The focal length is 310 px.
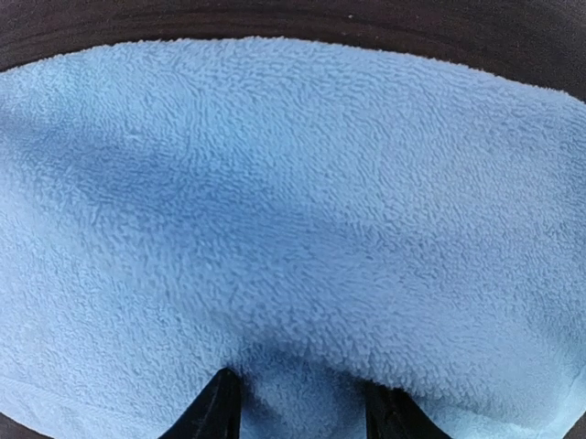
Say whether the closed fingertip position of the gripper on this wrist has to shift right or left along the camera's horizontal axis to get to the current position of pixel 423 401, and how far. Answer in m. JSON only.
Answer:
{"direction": "right", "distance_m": 0.041}

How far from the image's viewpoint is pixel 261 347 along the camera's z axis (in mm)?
88

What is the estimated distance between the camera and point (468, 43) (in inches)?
3.23

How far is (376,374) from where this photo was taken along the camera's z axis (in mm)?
86

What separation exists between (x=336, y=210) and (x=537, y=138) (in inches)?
3.06

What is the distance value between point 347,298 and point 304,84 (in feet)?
0.206

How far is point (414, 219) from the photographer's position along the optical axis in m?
0.085

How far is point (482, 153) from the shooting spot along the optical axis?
0.085m

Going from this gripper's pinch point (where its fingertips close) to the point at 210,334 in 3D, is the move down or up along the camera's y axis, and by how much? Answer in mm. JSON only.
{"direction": "up", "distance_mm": 19}

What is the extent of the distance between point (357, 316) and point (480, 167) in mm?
60

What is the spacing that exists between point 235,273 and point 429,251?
0.057 meters

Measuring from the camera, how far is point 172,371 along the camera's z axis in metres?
0.090

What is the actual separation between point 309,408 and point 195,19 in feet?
0.435

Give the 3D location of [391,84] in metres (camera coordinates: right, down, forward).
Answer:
(0.028, -0.040, 0.084)

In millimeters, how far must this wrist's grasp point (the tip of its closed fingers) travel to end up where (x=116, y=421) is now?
83

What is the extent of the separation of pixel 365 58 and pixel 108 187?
3.51 inches

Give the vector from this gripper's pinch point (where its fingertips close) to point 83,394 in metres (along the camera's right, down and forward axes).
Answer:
(-0.091, 0.020, 0.002)

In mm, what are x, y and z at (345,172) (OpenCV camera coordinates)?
(13, -13, 85)

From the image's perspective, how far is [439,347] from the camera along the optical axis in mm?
85

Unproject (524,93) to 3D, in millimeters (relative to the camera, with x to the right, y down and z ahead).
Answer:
(80, -44, 83)

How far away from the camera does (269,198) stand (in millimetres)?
87

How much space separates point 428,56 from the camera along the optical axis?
0.083m
